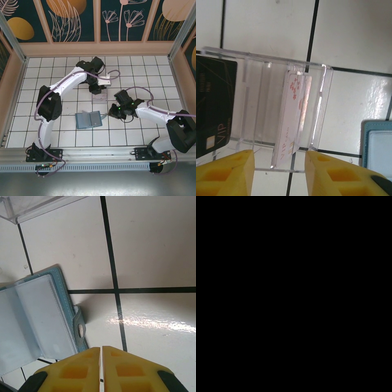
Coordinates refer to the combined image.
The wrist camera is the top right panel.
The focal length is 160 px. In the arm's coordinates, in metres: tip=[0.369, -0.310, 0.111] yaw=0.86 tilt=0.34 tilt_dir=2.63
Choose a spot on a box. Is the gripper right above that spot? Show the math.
Box: at (261, 102)
Where the gripper would land: (282, 131)
Offset right in the picture ≈ -0.028 m
Offset up in the picture ≈ 0.017 m
Picture right, in the arm's axes = (cos(yaw), sin(yaw)) = (cos(0.86), sin(0.86)) = (0.652, 0.758)
Picture up, in the arm's axes = (-sin(yaw), cos(yaw)) = (-0.758, 0.652)
Move = offset right × picture right + offset up × picture up = -0.028 × (0.652, 0.758) + 0.017 × (-0.758, 0.652) = (-0.031, -0.010) m
Target = tip + move = (0.369, -0.310) + (-0.031, -0.010) = (0.338, -0.320) m
Distance to move = √((-0.031)² + (-0.010)²) = 0.033 m
Lined up (within 0.02 m)? 0.033 ≥ 0.02, so no
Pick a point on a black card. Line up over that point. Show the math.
Black card: at (208, 108)
Where the gripper would land: (282, 131)
Offset right in the picture ≈ -0.062 m
Offset up in the picture ≈ 0.020 m
Picture right, in the arm's axes = (cos(yaw), sin(yaw)) = (cos(0.86), sin(0.86)) = (0.652, 0.758)
Picture up, in the arm's axes = (-sin(yaw), cos(yaw)) = (-0.758, 0.652)
Move = offset right × picture right + offset up × picture up = -0.062 × (0.652, 0.758) + 0.020 × (-0.758, 0.652) = (-0.056, -0.034) m
Target = tip + move = (0.369, -0.310) + (-0.056, -0.034) = (0.313, -0.344) m
Distance to move = √((-0.056)² + (-0.034)²) = 0.066 m
Lined up before moving (within 0.02 m)? 0.066 ≥ 0.02, so no
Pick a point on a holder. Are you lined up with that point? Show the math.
Holder: at (386, 147)
Where the gripper would land: (282, 131)
Offset right in the picture ≈ 0.119 m
Offset up in the picture ≈ -0.034 m
Picture right, in the arm's axes = (cos(yaw), sin(yaw)) = (cos(0.86), sin(0.86)) = (0.652, 0.758)
Picture up, in the arm's axes = (-sin(yaw), cos(yaw)) = (-0.758, 0.652)
Move = offset right × picture right + offset up × picture up = 0.119 × (0.652, 0.758) + (-0.034) × (-0.758, 0.652) = (0.103, 0.068) m
Target = tip + move = (0.369, -0.310) + (0.103, 0.068) = (0.472, -0.242) m
Distance to move = √(0.103² + 0.068²) = 0.123 m
Lined up (within 0.02 m)? 0.123 ≥ 0.02, so no
